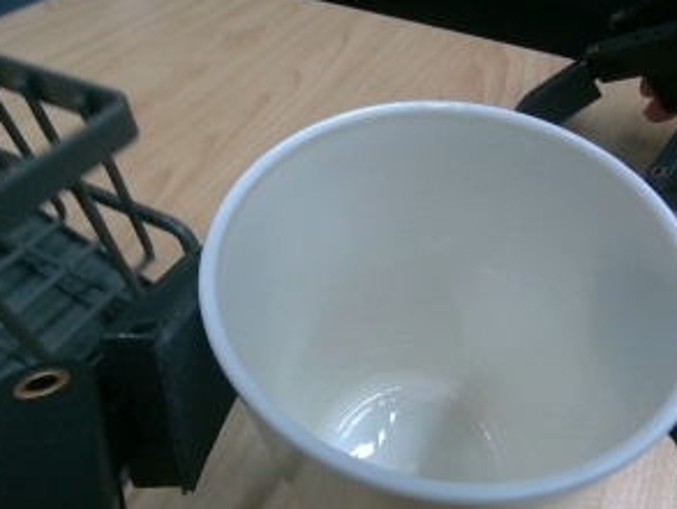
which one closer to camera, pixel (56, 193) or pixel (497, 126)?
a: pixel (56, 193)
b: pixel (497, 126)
b

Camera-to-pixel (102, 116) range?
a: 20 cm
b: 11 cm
b

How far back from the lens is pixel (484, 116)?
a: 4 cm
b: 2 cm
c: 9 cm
c

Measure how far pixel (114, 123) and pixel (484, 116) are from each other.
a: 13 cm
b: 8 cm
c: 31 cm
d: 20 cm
b

